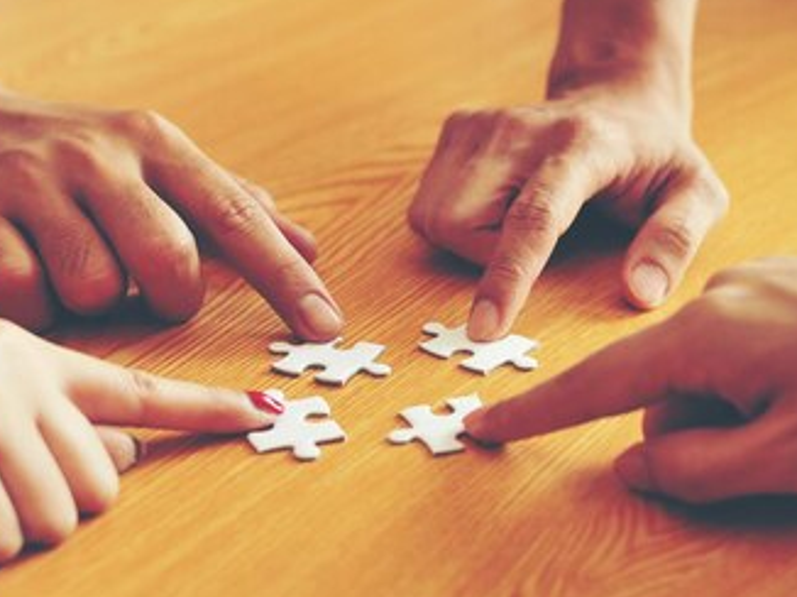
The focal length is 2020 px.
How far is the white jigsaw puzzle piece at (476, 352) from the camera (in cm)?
53.2
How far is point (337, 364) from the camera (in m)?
0.526
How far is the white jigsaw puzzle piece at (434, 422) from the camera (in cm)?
49.5
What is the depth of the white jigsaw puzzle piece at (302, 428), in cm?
49.3
